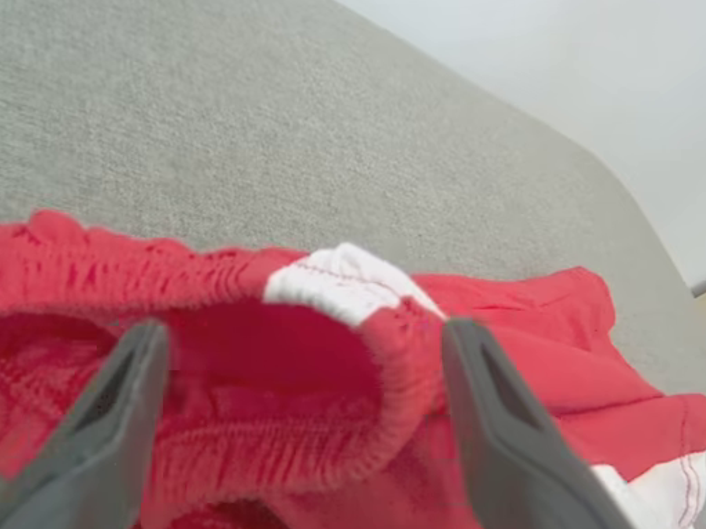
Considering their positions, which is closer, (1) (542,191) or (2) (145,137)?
(2) (145,137)

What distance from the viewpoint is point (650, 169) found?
0.98 m

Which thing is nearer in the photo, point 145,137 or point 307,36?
point 145,137

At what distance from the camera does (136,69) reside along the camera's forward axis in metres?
0.25

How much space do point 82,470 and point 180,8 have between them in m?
0.27

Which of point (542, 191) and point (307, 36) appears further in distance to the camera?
point (542, 191)

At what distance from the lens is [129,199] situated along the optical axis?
210mm

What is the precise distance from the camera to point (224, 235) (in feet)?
0.77

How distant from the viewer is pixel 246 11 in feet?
1.16

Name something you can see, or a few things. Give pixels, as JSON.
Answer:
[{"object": "garment", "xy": [297, 405]}]

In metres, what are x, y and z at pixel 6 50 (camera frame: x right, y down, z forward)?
(-0.110, -0.068, 0.210)

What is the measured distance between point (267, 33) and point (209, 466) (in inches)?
10.60

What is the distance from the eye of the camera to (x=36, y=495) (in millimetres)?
71

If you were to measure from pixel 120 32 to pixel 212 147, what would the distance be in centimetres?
5.7

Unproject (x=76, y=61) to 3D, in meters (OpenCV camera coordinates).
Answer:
(-0.095, -0.070, 0.230)

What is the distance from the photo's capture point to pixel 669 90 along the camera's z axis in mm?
859

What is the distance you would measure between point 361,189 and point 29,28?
0.509 feet

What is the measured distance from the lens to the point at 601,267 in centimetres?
51.9
